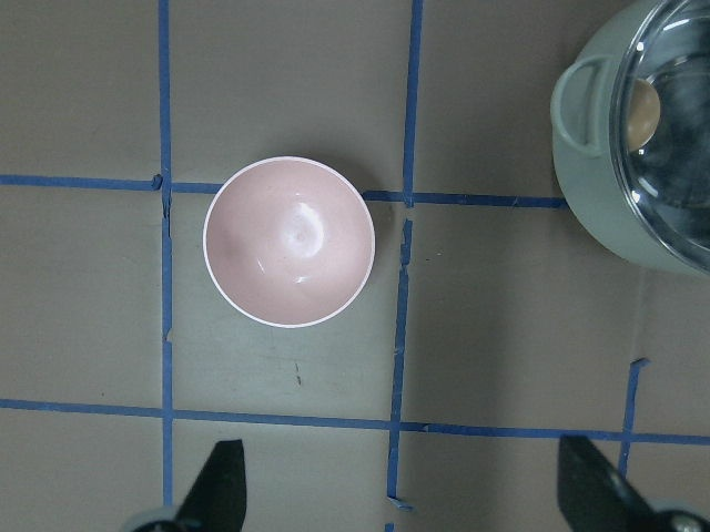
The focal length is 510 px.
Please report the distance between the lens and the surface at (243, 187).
Its depth is about 46cm.
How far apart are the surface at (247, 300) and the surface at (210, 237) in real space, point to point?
approx 7cm
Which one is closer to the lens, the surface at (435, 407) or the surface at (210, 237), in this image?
I'd say the surface at (210, 237).
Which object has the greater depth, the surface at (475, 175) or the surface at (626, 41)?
The surface at (475, 175) lies farther out.
